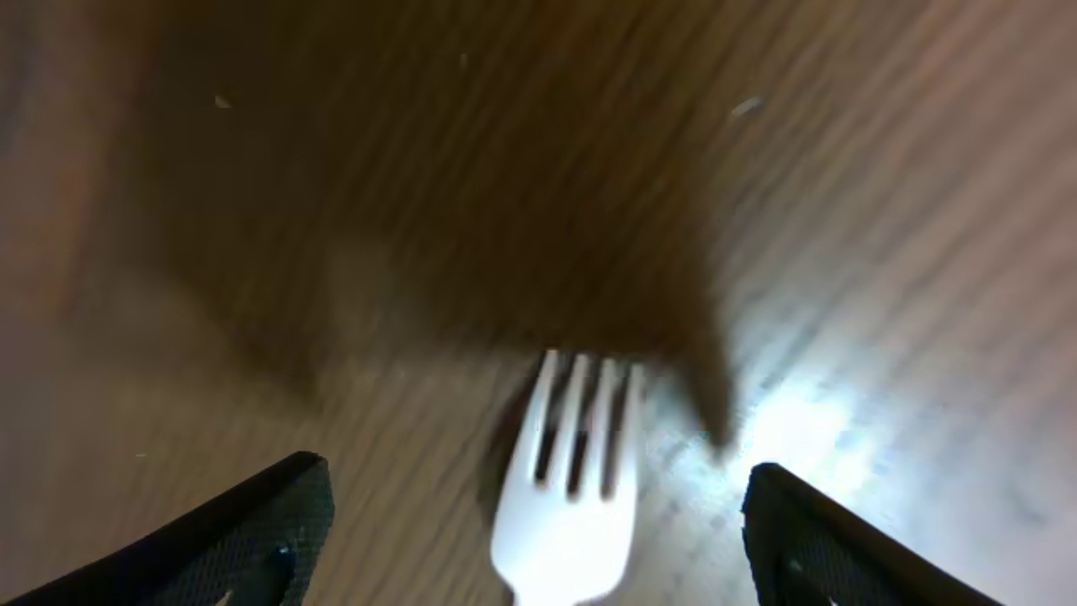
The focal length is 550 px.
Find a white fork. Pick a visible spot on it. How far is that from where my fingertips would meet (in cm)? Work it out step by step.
Where the fingertips would meet: at (532, 501), depth ~ 9.5 cm
White fork: at (562, 532), depth ~ 10.5 cm
Forward = object depth - fingertip depth = 10.5 - 9.5 = 1.0 cm
Right of the fingertips ~ 0.6 cm
Down from the fingertips ~ 1.0 cm
Total distance = sqrt(forward**2 + right**2 + down**2) = sqrt(1.0**2 + 0.6**2 + 1.0**2) = 1.5 cm
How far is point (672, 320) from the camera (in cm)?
9.4
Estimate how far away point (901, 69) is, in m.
0.078
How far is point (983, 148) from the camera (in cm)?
8.1
